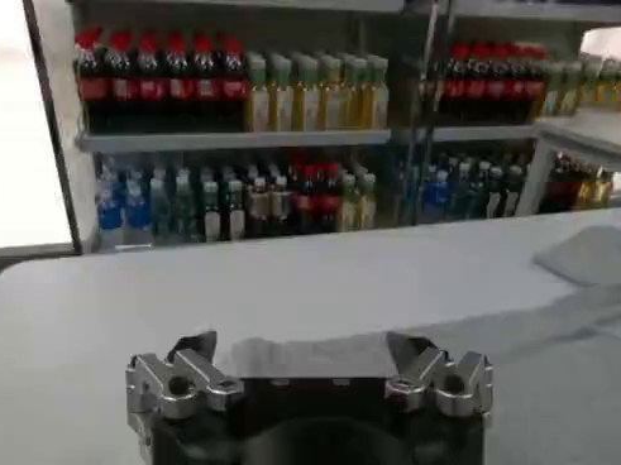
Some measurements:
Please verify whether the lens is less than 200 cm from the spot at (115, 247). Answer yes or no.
yes
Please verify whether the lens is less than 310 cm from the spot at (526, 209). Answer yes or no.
yes
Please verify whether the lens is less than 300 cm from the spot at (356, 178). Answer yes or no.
yes
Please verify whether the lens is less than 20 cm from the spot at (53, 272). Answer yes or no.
no
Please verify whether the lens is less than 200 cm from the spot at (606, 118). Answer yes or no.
yes
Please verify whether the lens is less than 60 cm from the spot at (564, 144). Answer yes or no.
no
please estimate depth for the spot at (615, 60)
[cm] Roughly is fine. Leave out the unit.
158
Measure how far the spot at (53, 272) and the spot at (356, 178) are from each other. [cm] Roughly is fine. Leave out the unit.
111
